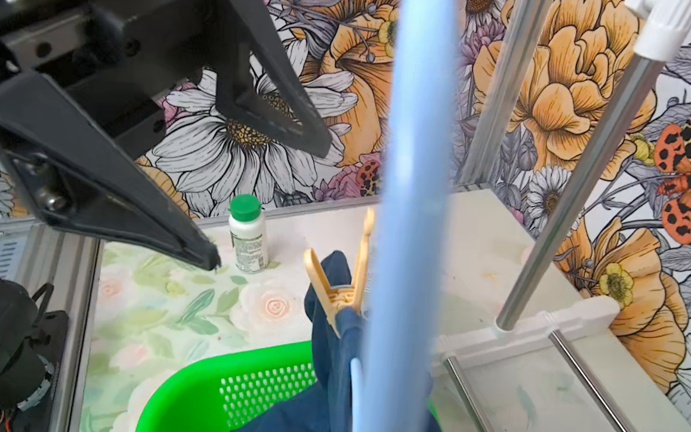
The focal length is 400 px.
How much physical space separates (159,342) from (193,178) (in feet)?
0.945

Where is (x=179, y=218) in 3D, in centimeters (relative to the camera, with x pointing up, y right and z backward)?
(-0.2, -6.2, -15.1)

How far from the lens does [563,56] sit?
648 millimetres

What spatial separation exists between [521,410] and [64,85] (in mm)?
524

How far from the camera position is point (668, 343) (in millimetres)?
511

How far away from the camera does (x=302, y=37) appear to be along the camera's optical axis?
61.6 cm

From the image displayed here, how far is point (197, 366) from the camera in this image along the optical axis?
1.240ft

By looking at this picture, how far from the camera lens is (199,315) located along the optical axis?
53.7 cm

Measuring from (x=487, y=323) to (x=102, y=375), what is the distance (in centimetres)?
50.5

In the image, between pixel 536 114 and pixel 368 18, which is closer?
pixel 368 18

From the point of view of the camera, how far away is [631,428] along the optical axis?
1.433 ft

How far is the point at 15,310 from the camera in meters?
0.389

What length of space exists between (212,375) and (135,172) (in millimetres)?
287

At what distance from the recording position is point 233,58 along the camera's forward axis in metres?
0.216

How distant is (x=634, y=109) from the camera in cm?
31.9

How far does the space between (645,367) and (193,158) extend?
2.461 feet

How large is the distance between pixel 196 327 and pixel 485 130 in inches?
24.08

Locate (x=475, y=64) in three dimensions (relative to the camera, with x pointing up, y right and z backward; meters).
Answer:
(0.239, 0.225, -0.721)

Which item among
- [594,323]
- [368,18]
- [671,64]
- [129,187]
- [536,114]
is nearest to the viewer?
[129,187]

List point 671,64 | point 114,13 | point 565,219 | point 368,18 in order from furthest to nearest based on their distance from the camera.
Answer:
point 368,18
point 671,64
point 565,219
point 114,13

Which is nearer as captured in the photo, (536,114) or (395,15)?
(395,15)

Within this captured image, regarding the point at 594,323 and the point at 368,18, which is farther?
the point at 368,18

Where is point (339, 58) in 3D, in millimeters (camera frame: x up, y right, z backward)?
(222, -9, -650)
